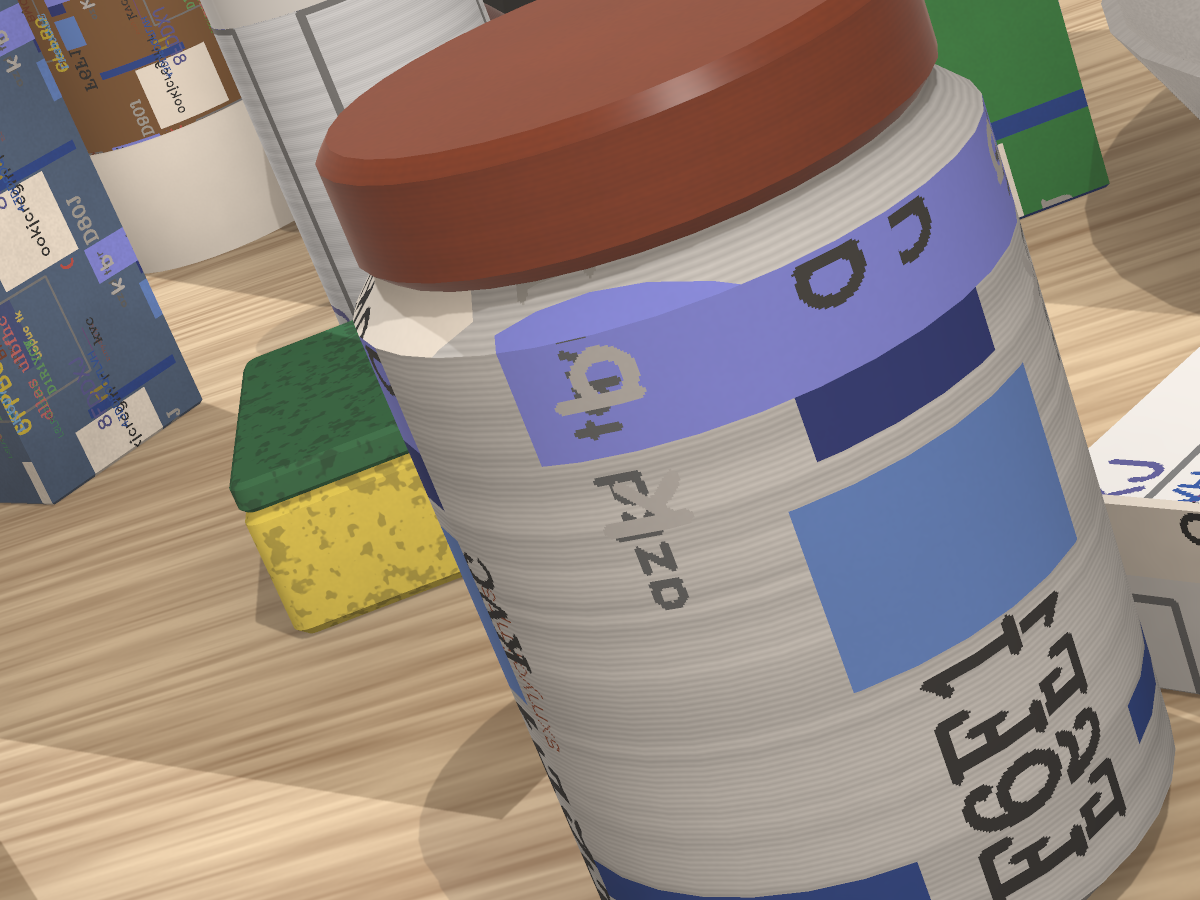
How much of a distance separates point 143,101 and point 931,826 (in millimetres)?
475

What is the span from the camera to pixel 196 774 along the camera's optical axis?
0.37 metres

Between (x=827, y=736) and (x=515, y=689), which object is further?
(x=515, y=689)

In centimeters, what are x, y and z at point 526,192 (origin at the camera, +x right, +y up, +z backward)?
(-0.7, 2.5, -21.5)

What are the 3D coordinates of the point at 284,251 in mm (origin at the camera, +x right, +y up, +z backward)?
(-92, 58, -654)

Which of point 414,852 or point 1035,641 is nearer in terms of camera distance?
point 1035,641

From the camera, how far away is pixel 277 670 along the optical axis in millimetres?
394

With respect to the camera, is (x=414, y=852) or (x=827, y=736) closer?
(x=827, y=736)

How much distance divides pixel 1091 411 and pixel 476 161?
7.20 inches

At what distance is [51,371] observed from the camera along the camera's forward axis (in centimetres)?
51.8

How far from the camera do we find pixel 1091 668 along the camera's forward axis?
247mm

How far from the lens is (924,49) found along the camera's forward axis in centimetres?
23.1

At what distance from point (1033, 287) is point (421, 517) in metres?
0.17

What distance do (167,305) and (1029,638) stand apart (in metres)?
0.45

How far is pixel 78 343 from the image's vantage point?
0.52m

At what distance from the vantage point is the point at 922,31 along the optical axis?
23.2 cm

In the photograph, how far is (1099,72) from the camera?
1.752 ft
